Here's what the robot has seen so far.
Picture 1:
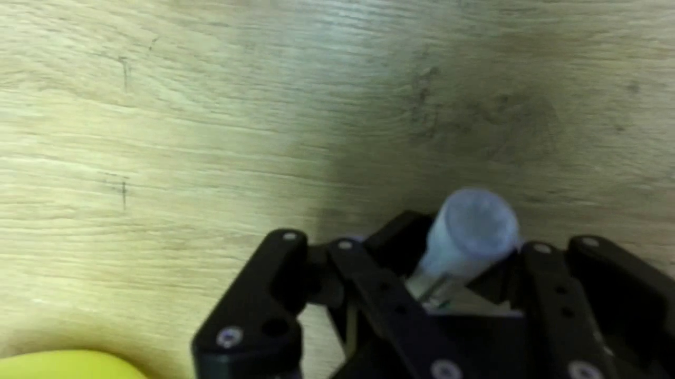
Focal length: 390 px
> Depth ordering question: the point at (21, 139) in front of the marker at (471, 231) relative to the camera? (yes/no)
No
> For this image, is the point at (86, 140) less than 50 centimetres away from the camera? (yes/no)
Yes
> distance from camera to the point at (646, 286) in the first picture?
10.3 centimetres
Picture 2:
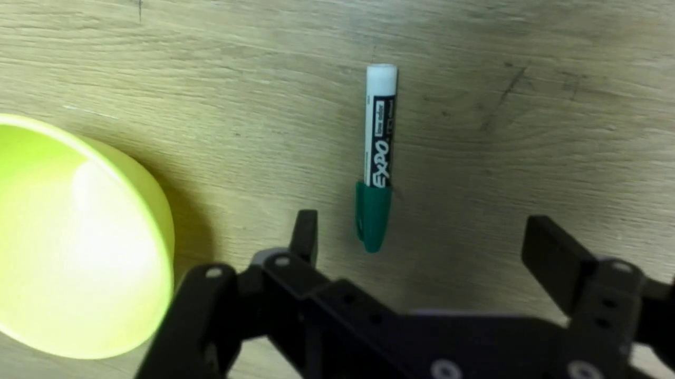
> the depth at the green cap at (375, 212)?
26.7 centimetres
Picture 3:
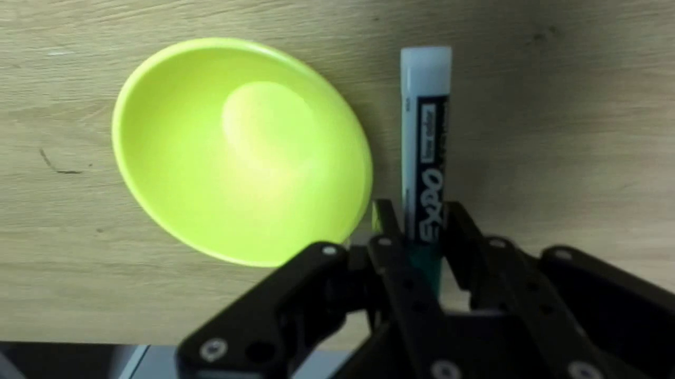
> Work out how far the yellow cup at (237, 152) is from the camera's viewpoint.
31.9 centimetres
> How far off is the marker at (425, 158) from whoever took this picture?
14.2 centimetres
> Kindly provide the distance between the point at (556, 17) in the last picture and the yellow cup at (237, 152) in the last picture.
24.9 centimetres
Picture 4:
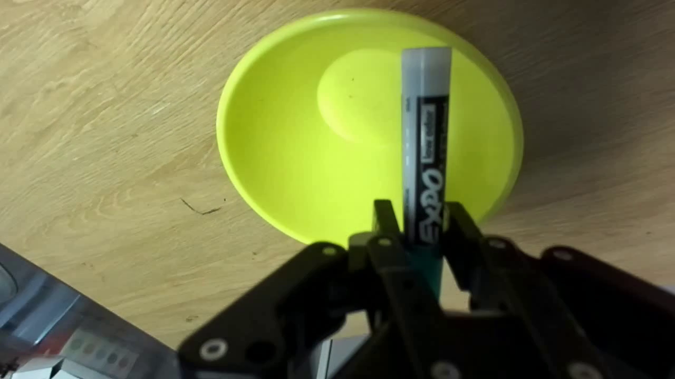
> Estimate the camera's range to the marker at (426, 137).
13.8 centimetres
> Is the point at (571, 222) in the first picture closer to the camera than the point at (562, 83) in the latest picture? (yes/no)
Yes
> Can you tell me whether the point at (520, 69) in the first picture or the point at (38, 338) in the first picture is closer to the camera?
The point at (520, 69) in the first picture
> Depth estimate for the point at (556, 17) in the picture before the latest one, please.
25.3 centimetres
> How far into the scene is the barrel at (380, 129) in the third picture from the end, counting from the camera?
24.1 centimetres
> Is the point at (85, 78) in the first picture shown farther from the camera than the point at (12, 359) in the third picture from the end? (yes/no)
No
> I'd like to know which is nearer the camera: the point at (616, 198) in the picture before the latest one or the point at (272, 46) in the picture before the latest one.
The point at (272, 46) in the picture before the latest one
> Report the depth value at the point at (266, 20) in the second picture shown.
23.9 centimetres
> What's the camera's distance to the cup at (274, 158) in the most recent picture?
27.1 centimetres
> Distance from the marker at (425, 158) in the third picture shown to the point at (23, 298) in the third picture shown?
53.8 centimetres
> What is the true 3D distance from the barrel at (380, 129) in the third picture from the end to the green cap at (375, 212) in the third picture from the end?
6.0 centimetres
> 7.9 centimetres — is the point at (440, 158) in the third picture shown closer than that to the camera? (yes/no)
No
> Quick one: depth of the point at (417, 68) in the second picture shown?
23.8 centimetres
